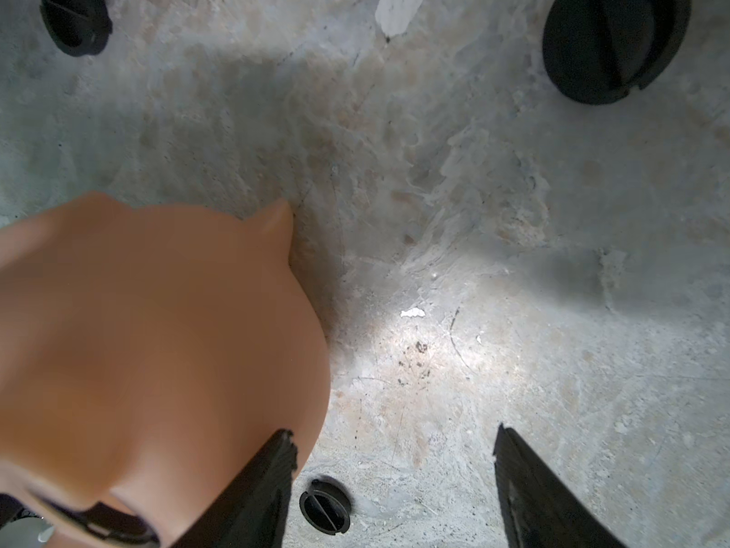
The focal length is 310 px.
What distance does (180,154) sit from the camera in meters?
0.166

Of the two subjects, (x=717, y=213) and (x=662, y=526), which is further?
(x=662, y=526)

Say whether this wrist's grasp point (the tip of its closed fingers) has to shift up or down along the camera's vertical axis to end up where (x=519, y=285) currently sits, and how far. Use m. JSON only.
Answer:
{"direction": "up", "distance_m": 0.045}

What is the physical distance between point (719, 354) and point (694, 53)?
10.3 cm

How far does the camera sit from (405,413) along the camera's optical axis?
0.166m

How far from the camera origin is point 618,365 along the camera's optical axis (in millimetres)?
123

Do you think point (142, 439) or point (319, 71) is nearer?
point (142, 439)

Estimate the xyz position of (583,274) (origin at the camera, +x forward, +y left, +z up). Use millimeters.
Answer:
(118, -89, 0)

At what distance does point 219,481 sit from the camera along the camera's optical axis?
0.096m

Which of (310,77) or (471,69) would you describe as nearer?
(471,69)

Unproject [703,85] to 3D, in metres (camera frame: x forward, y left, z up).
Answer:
(0.091, -0.110, 0.057)

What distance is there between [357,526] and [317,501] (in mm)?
33

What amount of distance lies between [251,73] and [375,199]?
77 mm

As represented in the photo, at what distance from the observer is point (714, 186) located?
3.82 inches

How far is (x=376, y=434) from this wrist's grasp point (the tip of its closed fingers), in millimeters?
89

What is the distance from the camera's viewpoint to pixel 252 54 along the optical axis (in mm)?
138

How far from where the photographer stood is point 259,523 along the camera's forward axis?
3.14 inches

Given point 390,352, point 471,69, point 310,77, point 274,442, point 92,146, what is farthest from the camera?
point 92,146

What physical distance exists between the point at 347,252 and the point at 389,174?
0.040m

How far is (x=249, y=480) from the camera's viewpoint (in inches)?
3.04

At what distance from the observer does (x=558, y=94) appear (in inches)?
4.11

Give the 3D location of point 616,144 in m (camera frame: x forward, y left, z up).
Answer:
(0.103, -0.090, 0.043)

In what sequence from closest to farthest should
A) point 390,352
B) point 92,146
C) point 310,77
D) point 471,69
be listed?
point 471,69, point 310,77, point 390,352, point 92,146

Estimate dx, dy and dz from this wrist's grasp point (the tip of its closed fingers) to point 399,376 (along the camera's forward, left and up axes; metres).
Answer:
(0.064, -0.011, 0.000)

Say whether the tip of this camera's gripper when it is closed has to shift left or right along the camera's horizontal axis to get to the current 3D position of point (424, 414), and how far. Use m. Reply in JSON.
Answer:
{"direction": "right", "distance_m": 0.024}
